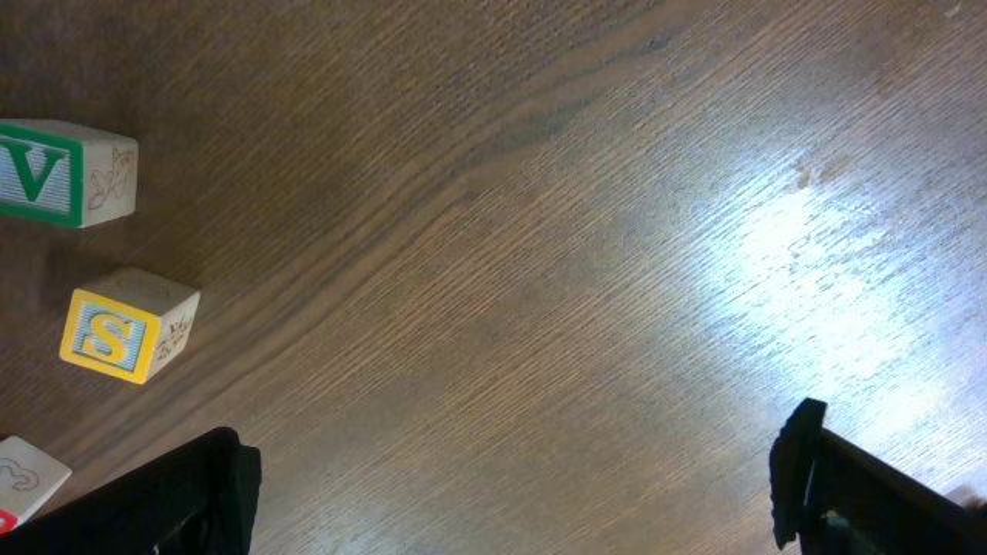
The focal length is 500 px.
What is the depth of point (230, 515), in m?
0.086
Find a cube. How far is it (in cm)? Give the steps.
Pixel: (131, 310)
Endpoints: (111, 375), (144, 271)
Span in pixels = sqrt((144 - 111)**2 + (375 - 271)**2) = 109 px
True span ~ 4.2 cm
Distance from the camera = focal length * true span / span in pixels = 500 * 4.2 / 109 = 19.3 cm
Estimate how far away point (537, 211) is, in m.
0.210
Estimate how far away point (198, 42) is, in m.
0.182
